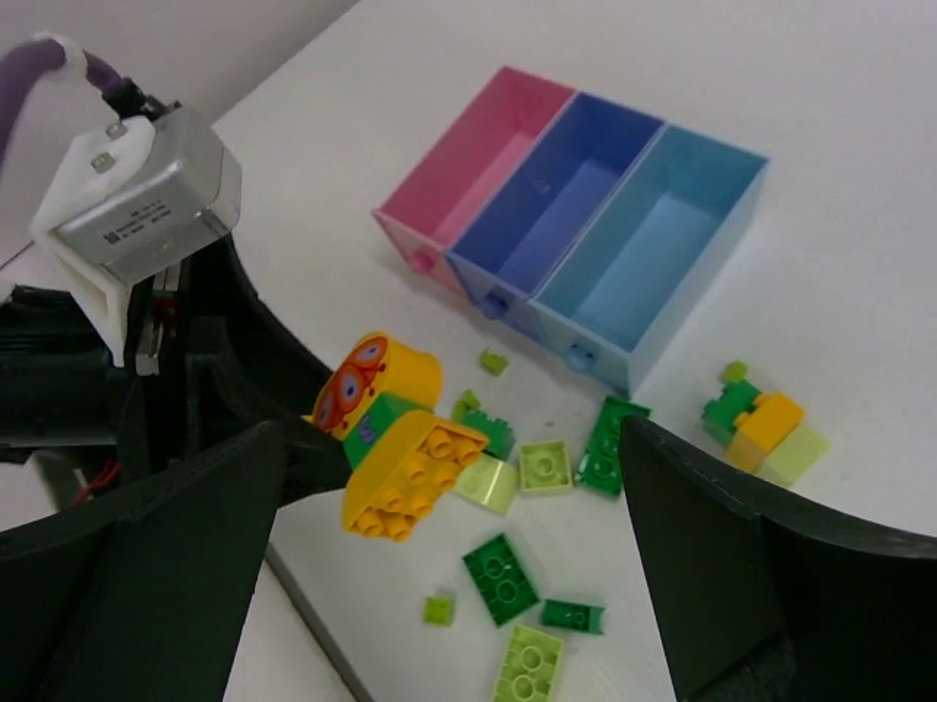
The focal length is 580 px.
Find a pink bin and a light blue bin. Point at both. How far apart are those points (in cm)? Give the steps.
Pink bin: at (444, 193), depth ≈ 48.5 cm
Light blue bin: at (612, 303), depth ≈ 42.9 cm
Difference in the image plane ≈ 16.0 cm
Depth difference = 48.5 − 42.9 = 5.6 cm
Distance = √(difference in the image plane² + depth difference²) = √(16.0² + 5.6²) = 17.0 cm
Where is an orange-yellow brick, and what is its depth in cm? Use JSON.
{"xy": [763, 427], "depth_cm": 31.1}
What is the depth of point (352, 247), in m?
0.52
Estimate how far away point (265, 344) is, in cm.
26.2
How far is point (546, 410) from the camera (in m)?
0.41
